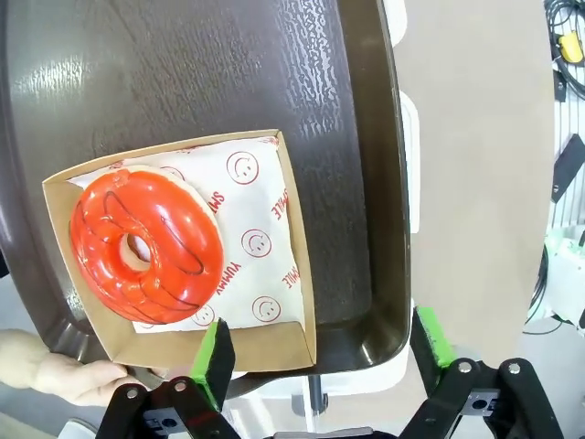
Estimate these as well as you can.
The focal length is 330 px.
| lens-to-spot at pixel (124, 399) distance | 84 millimetres |
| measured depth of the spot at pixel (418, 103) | 369 millimetres |
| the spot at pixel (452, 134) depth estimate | 380 millimetres |
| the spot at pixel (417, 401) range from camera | 541 millimetres |
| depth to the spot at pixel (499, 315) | 472 millimetres |
